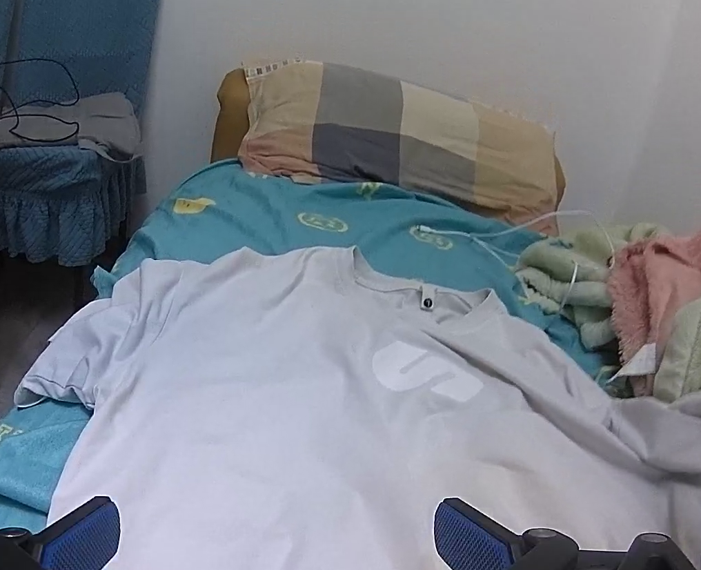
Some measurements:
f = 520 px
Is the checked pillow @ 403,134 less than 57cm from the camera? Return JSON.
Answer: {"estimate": false}
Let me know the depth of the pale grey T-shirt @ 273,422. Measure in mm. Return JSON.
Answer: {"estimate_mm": 326}
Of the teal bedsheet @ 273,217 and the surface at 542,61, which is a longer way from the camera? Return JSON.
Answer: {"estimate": "surface at 542,61"}
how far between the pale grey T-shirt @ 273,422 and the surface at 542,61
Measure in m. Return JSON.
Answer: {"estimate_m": 1.241}
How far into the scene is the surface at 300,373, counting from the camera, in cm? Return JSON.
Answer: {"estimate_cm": 37.6}
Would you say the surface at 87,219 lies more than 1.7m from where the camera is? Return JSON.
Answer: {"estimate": false}
